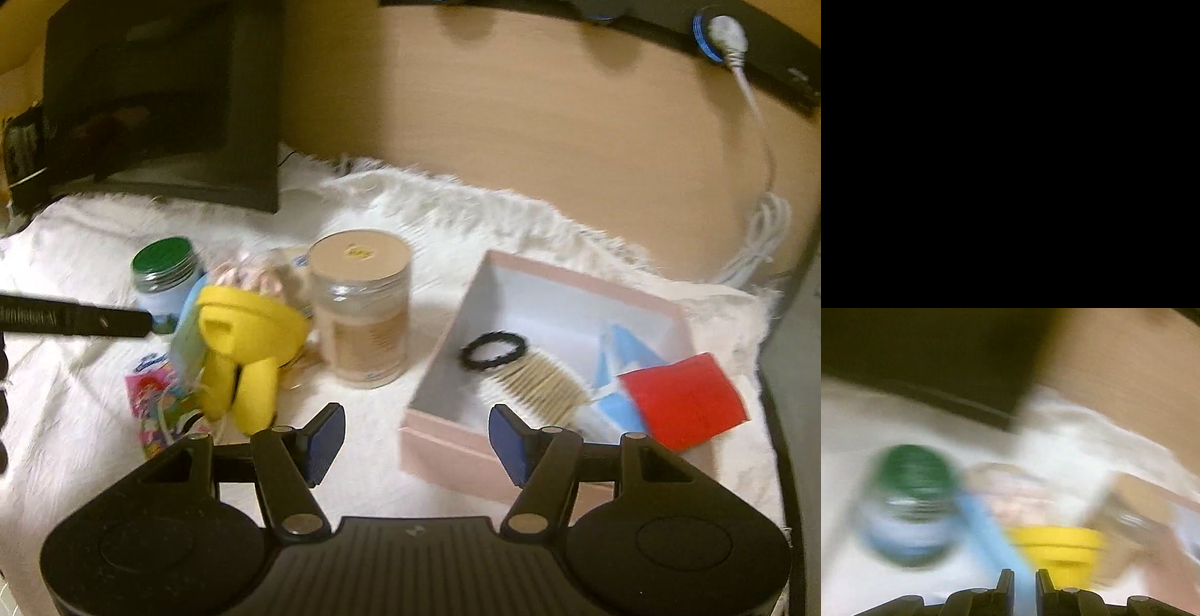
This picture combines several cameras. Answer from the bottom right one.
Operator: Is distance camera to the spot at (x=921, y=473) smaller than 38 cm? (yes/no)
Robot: Yes.
